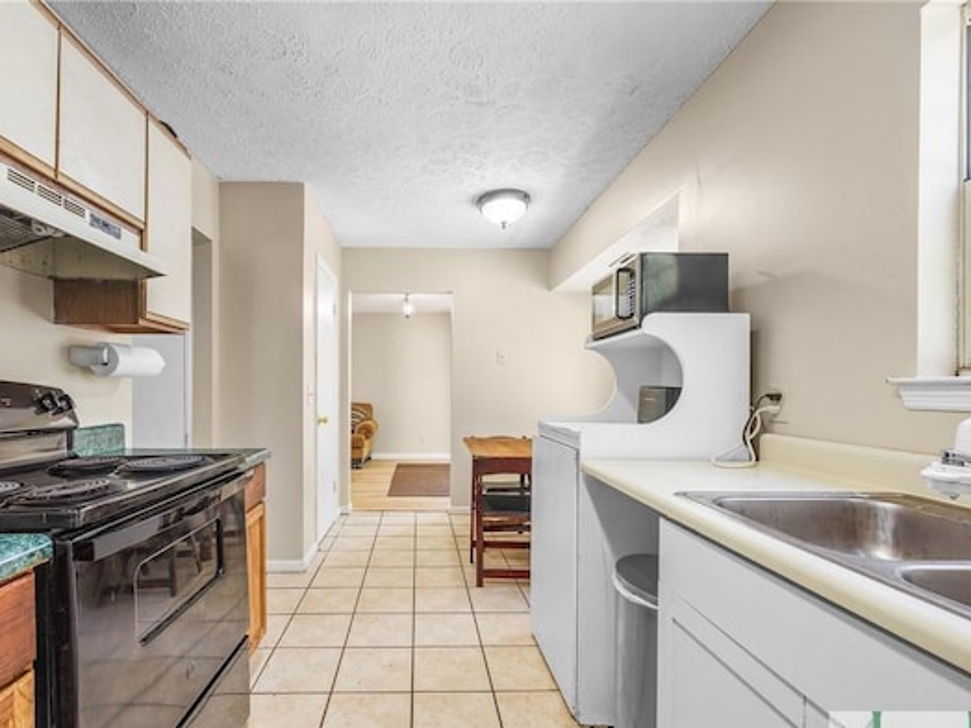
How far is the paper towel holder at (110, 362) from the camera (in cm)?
178.8
